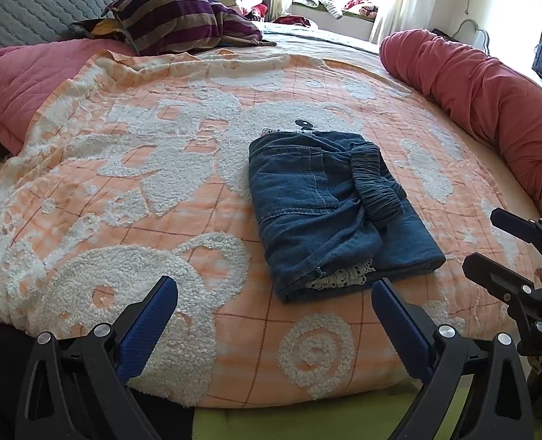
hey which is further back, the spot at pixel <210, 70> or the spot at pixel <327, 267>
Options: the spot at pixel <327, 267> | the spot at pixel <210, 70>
the spot at pixel <210, 70>

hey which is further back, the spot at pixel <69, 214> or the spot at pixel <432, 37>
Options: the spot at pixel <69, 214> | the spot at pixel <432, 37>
the spot at pixel <432, 37>

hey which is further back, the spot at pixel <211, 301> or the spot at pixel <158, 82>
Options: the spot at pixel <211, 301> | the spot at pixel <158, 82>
the spot at pixel <158, 82>

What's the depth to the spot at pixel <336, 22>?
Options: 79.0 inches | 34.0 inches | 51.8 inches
79.0 inches

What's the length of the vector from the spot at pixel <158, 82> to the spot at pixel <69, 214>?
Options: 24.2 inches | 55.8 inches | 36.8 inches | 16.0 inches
16.0 inches

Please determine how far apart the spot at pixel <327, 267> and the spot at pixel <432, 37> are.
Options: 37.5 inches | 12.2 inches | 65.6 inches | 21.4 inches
37.5 inches

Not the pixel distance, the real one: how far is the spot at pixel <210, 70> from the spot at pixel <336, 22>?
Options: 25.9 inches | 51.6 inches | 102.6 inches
102.6 inches

